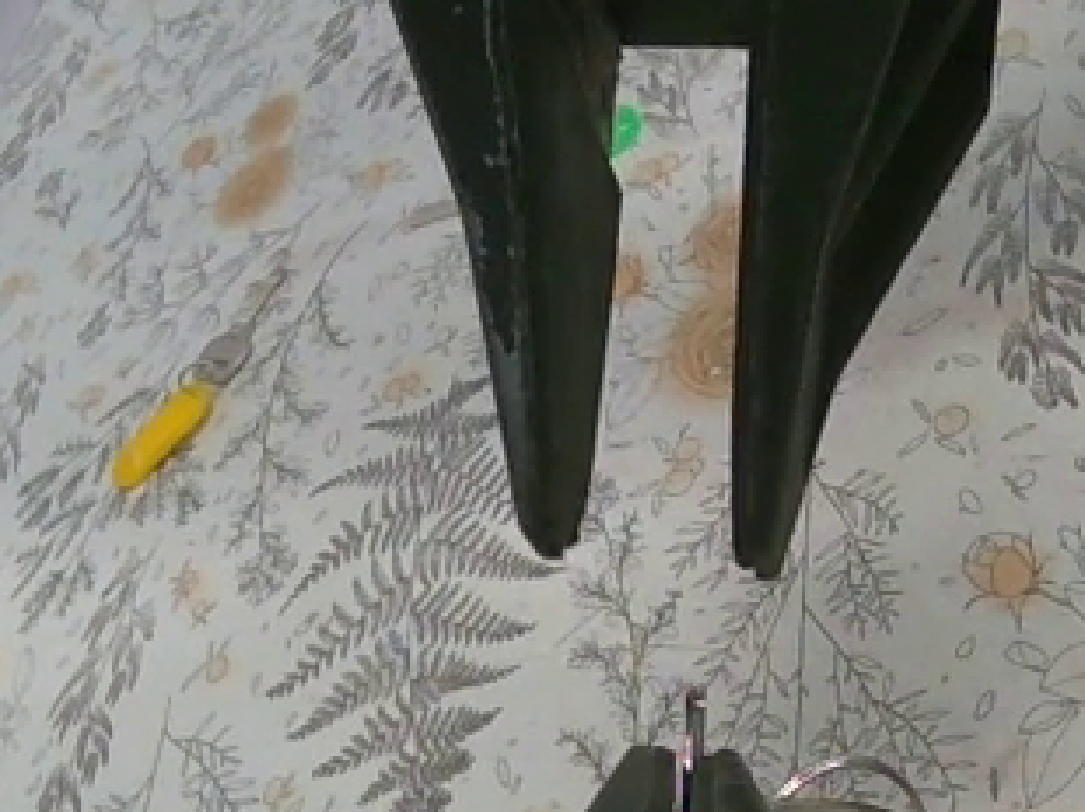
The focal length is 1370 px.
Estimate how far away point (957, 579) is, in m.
0.32
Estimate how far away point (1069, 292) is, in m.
0.35
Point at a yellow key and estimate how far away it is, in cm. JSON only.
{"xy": [162, 435], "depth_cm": 48.3}
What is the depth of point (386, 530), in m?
0.42
